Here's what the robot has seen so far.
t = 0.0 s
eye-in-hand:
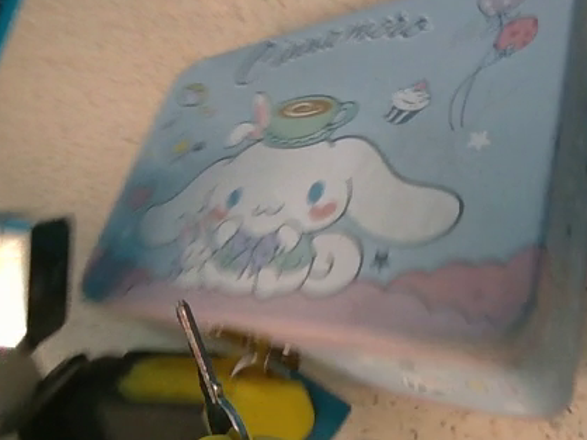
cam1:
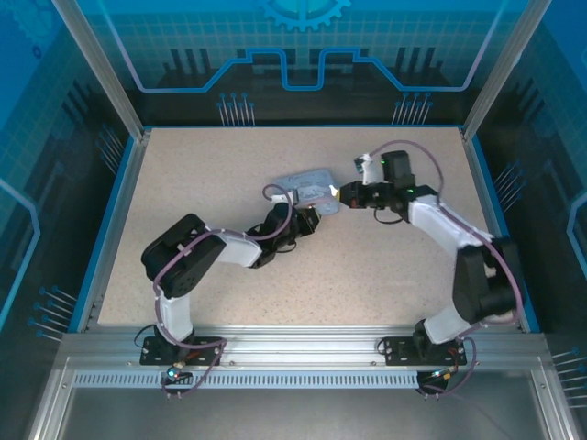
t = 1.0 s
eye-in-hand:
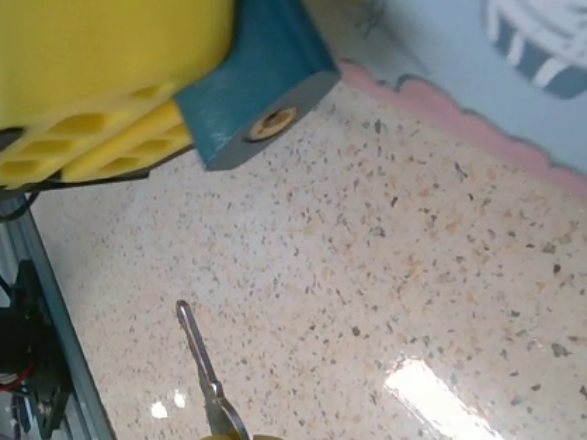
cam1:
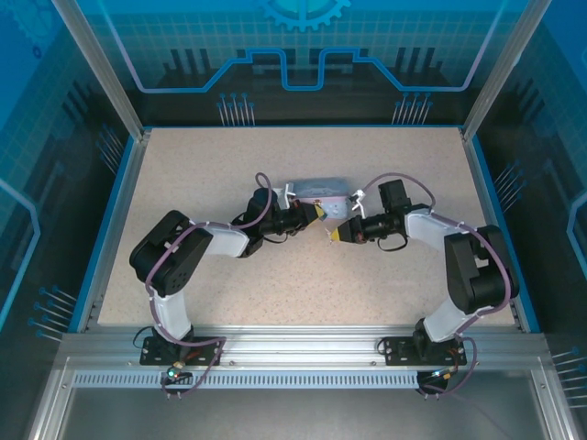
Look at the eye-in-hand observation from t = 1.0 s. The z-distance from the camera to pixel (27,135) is 8.1 centimeters.
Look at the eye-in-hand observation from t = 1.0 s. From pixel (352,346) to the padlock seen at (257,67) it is 14.4 centimeters.
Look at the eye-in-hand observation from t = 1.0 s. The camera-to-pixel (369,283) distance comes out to 19.9 centimeters.
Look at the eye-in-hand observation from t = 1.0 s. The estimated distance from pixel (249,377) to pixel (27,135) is 18.5 centimeters.
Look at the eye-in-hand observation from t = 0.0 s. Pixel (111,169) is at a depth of 41.3 centimeters.
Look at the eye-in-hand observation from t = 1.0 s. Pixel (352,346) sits 20.0 centimeters from the camera.
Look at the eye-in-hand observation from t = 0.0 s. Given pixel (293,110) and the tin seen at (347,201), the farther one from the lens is pixel (293,110).
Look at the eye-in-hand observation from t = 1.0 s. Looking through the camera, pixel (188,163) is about 31.4 centimeters away.
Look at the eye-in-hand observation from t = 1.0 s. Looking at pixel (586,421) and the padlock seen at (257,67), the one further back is pixel (586,421).
